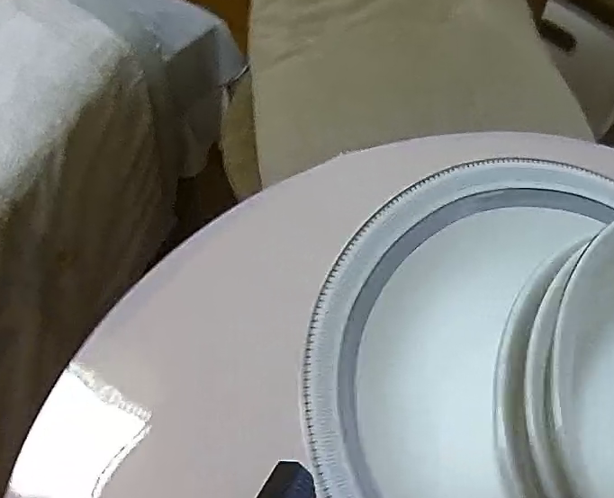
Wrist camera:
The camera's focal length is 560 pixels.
Query: Identify whichever of the round pink table at (x=155, y=422) and the surface at (x=110, y=228) lies farther from the camera. Format: JSON
Result: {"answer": "surface at (x=110, y=228)"}
Query: Identify whichever of the surface at (x=594, y=96) and the surface at (x=23, y=356) lies farther from the camera. Format: JSON
Result: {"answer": "surface at (x=594, y=96)"}
Query: Identify whichever of the surface at (x=167, y=406) and the surface at (x=497, y=94) lies farther from the camera. Format: JSON
Result: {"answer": "surface at (x=497, y=94)"}
Query: Identify whichever of the surface at (x=568, y=13) and the surface at (x=511, y=78) lies farther from the camera. Format: JSON
Result: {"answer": "surface at (x=568, y=13)"}
Query: From where this photo was taken, how far away is the beige cushion at (x=398, y=54)? Answer in inches. No need to be exact. Format: JSON
Result: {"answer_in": 27}
Query: what's the real distance the round pink table at (x=155, y=422) to the beige cushion at (x=398, y=54)
Answer in inches. No need to be exact. Format: JSON
Result: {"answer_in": 22}
